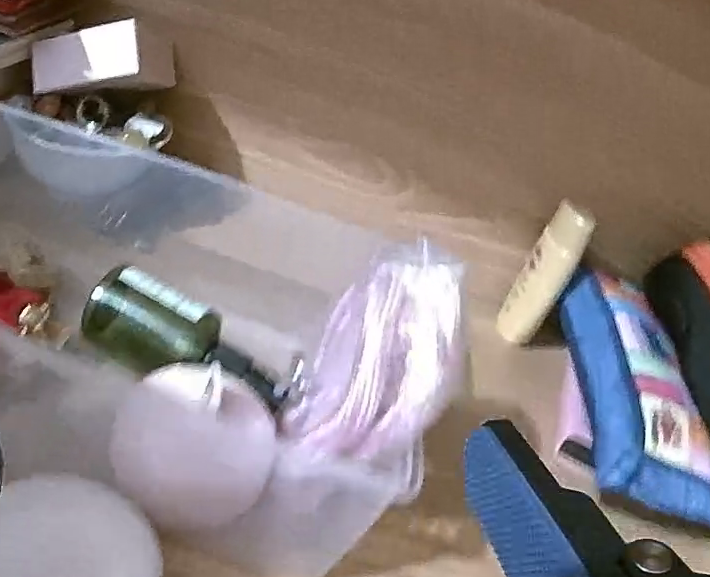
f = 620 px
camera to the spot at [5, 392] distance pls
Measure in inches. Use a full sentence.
The distance between the lens and the spot at [5, 392] is 6.9 in.
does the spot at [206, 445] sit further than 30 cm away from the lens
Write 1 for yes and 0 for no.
0
